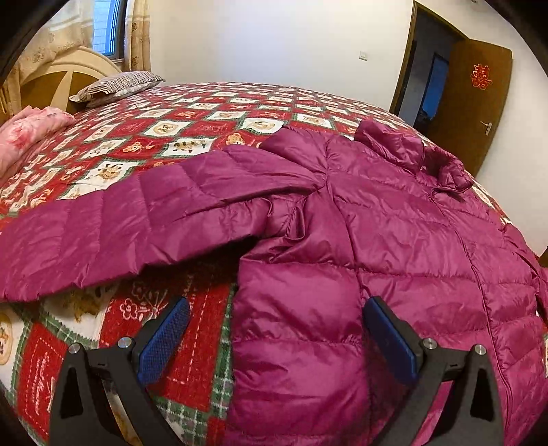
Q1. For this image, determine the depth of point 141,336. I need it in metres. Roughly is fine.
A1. 0.07 metres

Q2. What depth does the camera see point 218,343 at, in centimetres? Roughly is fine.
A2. 10 centimetres

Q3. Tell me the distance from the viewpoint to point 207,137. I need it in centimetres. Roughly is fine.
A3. 29 centimetres

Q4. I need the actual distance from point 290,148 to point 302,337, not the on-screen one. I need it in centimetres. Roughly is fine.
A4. 19 centimetres

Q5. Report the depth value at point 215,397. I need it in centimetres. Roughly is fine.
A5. 8 centimetres

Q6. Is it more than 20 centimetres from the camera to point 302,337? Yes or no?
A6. no

